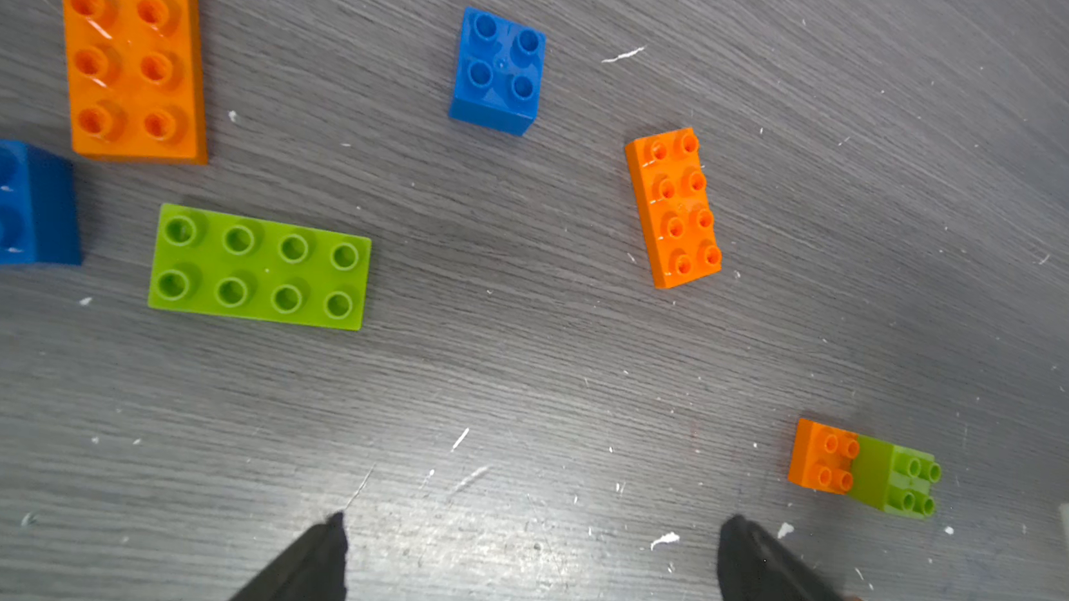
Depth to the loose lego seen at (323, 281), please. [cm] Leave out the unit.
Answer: 15.0
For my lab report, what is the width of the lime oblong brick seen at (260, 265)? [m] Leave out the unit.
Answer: 0.031
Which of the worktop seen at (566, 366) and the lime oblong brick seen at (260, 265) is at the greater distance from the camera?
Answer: worktop
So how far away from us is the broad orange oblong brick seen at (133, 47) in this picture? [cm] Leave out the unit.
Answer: 13.2
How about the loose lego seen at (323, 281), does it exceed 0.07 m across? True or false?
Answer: false
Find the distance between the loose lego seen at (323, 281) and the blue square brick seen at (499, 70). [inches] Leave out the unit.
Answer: 3.8
